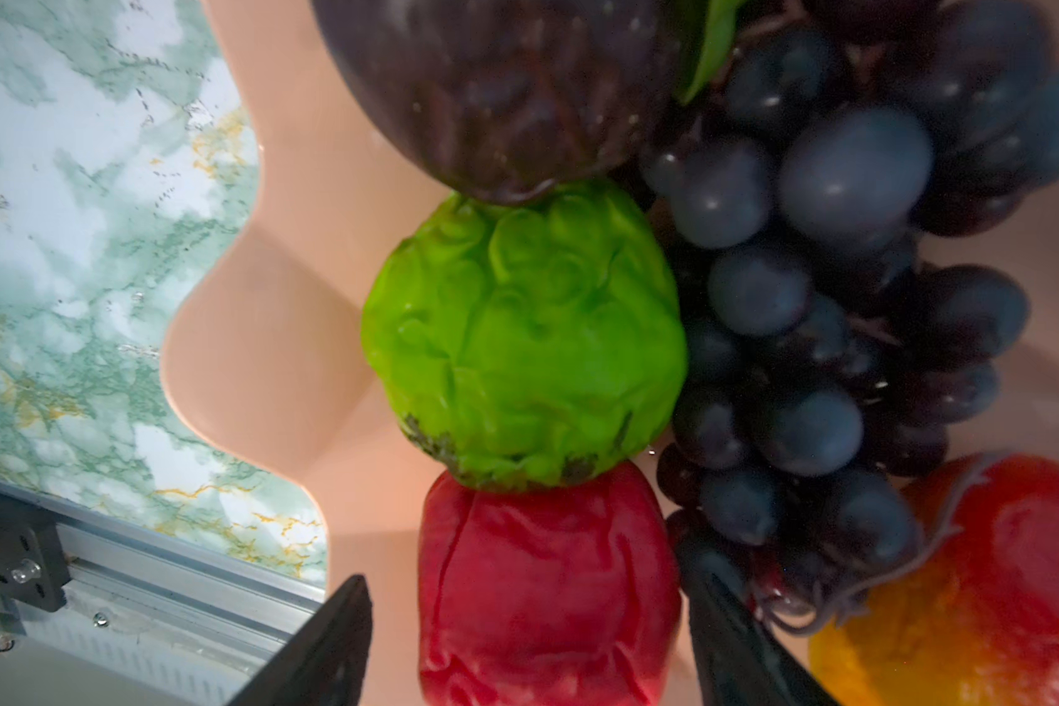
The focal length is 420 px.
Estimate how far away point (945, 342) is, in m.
0.080
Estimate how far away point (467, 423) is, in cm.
7.1
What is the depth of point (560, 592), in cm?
8.5
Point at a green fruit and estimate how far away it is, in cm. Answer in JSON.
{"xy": [526, 349], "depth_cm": 7.0}
